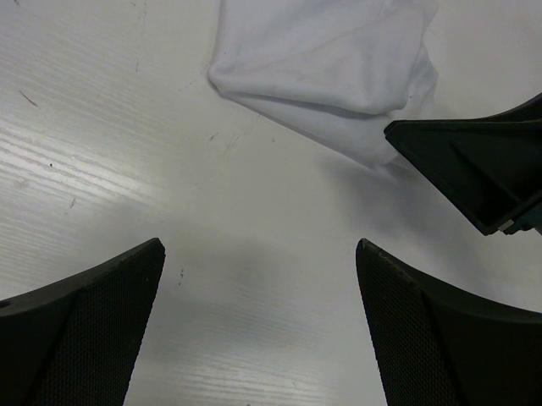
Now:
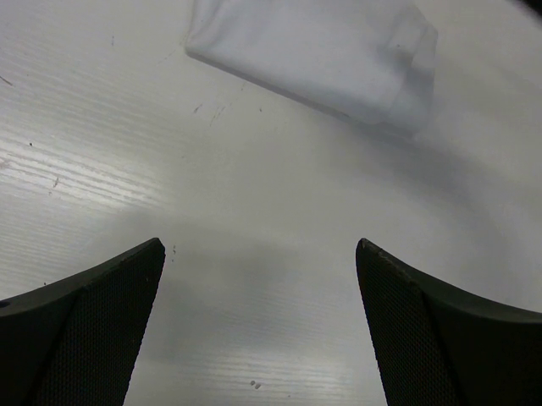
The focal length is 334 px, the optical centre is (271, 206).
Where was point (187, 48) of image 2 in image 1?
[208, 78]
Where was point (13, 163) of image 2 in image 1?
[32, 183]
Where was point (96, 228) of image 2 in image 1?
[108, 250]
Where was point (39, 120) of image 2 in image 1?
[60, 141]
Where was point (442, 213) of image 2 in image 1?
[436, 248]
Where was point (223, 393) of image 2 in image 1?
out of view
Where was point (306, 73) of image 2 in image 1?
[320, 110]
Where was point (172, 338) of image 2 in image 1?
[172, 361]
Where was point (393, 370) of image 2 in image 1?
on the gripper
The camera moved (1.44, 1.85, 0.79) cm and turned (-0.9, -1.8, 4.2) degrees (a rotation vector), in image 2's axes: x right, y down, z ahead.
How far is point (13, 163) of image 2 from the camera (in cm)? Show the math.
Match in image 1: (32, 183)
Lens distortion: small
Corrected for the turn = (32, 183) rotated by (0.9, 1.8, -4.2) degrees = (46, 195)
Parallax in x = 46 - 13 = 33 px
Pixels from centre = 46 - 271 = -225 px
Depth = (focal length * move right - pixels from centre * move ahead) / parallax = (334 * 1.44 - (-225) * 0.79) / 33 = (480.96 - (-177.75)) / 33 = 658.71 / 33 = 20.0 cm
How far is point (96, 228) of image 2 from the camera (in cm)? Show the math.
Match in image 1: (108, 250)
Lens distortion: small
Corrected for the turn = (108, 250) rotated by (0.9, 1.8, -4.2) degrees = (125, 255)
Parallax in x = 125 - 96 = 29 px
Pixels from centre = 125 - 271 = -146 px
Depth = (focal length * move right - pixels from centre * move ahead) / parallax = (334 * 1.44 - (-146) * 0.79) / 29 = (480.96 - (-115.34)) / 29 = 596.3 / 29 = 20.6 cm
